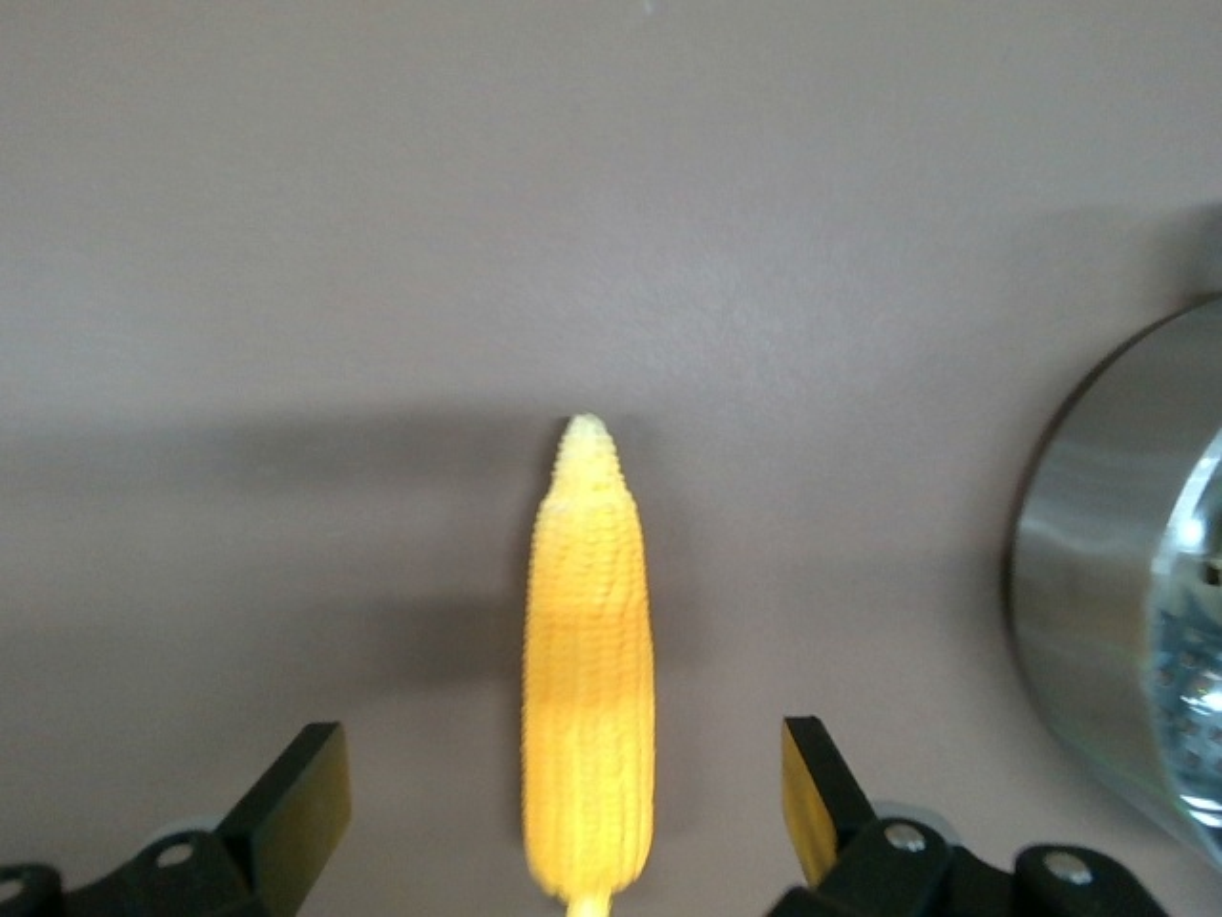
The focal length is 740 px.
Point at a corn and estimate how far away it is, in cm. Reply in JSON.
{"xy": [587, 667], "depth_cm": 24.8}
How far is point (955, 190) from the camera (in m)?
0.285
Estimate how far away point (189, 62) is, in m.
0.265
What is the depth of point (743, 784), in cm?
30.8
